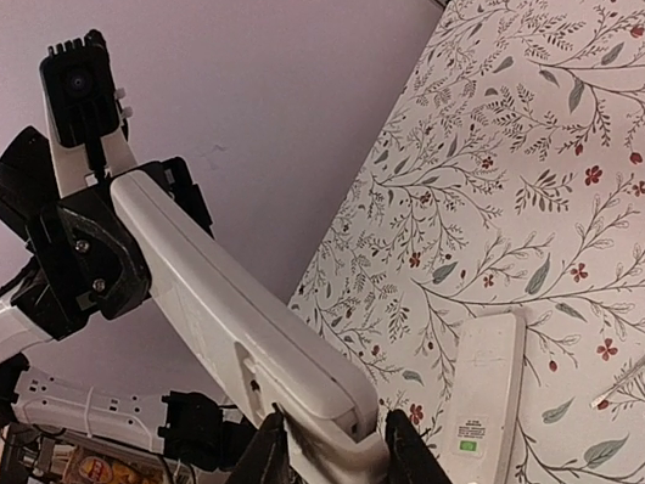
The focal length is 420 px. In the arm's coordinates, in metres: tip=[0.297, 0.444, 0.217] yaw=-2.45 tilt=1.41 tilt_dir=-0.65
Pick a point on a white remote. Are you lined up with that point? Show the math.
White remote: at (475, 457)
Where the gripper would land, going straight down: (624, 455)
Gap right in the image ~ -0.096 m
Gap up in the image ~ 0.036 m
Image right, in the arm's axes = (cos(yaw), sin(yaw)) = (cos(-2.45), sin(-2.45)) = (-0.770, -0.638)
Image up, in the arm's axes = (-sin(yaw), cos(yaw)) = (0.638, -0.770)
Move = gap right * image right + gap up * image up = -0.096 * (-0.770, -0.638) + 0.036 * (0.638, -0.770) = (0.097, 0.034) m
Target = tip + move = (0.297, 0.444) + (0.097, 0.034) = (0.394, 0.478) m
Distance to move = sqrt(0.097**2 + 0.034**2) = 0.103 m
Lined up (within 0.02 m)? 0.103 >= 0.02, so no
